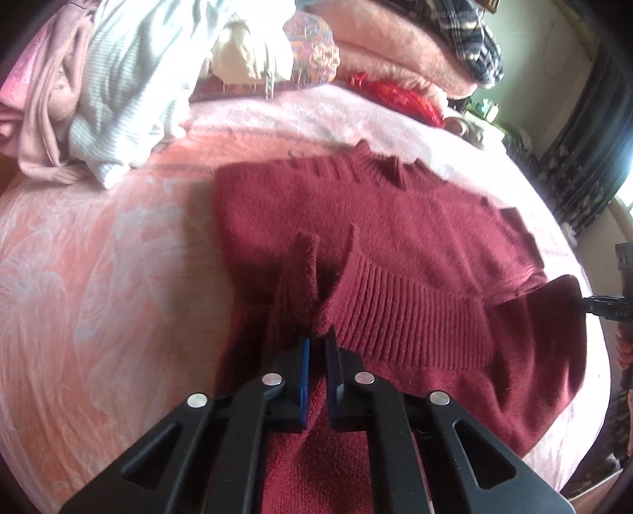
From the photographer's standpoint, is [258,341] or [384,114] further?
[384,114]

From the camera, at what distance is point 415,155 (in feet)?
1.258

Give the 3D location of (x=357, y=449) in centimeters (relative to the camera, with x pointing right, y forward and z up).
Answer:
(2.5, 11.4, -10.9)

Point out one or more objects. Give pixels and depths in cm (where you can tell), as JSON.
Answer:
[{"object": "pink bed blanket", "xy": [99, 276]}, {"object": "dark red knitted sweater", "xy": [375, 229], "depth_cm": 21.6}]

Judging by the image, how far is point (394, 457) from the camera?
4.3 cm

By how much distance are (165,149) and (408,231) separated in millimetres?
329

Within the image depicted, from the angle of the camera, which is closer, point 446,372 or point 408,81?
point 446,372

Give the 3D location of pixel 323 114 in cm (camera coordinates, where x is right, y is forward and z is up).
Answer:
(1.5, 39.7, 29.6)

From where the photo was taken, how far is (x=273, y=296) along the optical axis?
6.23 inches

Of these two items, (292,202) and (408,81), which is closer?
(292,202)

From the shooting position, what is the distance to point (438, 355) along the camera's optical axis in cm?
16.5

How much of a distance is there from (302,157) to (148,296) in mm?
221

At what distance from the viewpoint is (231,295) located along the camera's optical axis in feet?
0.578

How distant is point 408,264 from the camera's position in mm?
204

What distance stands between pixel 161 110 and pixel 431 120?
624mm

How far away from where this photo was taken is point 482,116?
44.90 inches

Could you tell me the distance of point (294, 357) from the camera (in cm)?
9.2

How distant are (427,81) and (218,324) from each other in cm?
83.2
